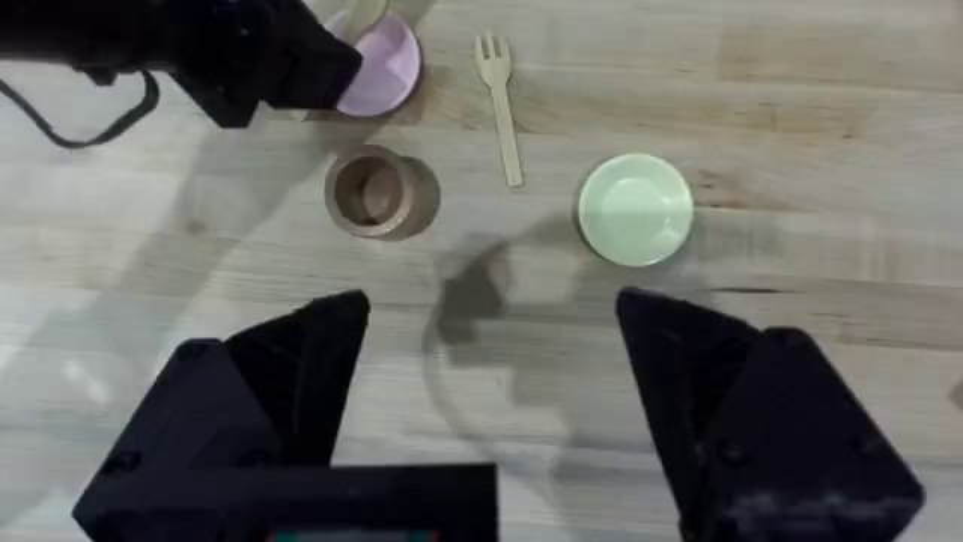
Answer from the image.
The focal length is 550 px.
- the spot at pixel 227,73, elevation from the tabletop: 13.5 cm.
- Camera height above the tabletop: 40.1 cm.
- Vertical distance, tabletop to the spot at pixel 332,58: 10.2 cm.
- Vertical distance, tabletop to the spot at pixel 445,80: 0.0 cm.
